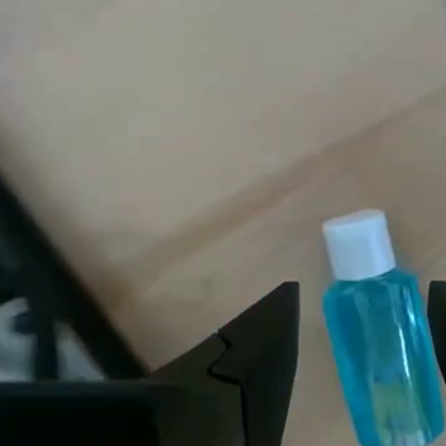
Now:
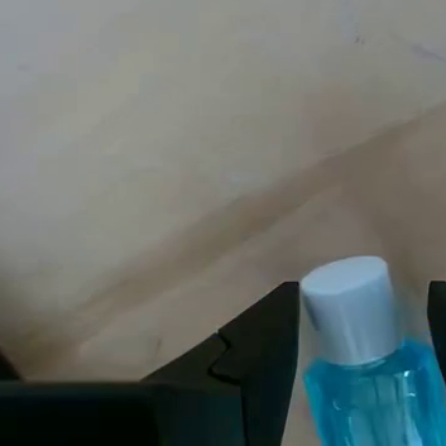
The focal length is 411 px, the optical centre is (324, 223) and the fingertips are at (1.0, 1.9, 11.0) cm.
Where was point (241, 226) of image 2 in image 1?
[268, 195]
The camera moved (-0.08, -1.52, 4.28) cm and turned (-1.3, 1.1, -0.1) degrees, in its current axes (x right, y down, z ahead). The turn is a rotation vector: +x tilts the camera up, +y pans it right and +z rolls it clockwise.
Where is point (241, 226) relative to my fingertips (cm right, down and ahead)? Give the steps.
Same point in image 1: (268, 195)
Lens distortion: small
Without the rotation = (268, 195) rotated by (1.3, -1.1, 0.1) degrees = (260, 185)
Parallax in y = 185 − 226 = -41 px
Pixels from centre = 185 − 223 = -38 px
Depth = (focal length × move down − pixels from centre × move ahead) / parallax = (411 × (-1.52) − (-38) × 4.28) / (-41) = (-624.72 − (-162.64)) / (-41) = -462.08 / (-41) = 11.3 cm
Right of the camera = (x − centre x) × depth / focal length = (241 − 324) × 11.3 / 411 = -2.3 cm
Down from the camera = (y − centre y) × depth / focal length = (226 − 223) × 11.3 / 411 = 0.1 cm
From the fingertips = (right, down, depth) − fingertips = (-2.3, 0.1, 11.3) − (1.0, 1.9, 11.0) = (-3.3, -1.8, 0.3) cm
Between the fingers? maybe
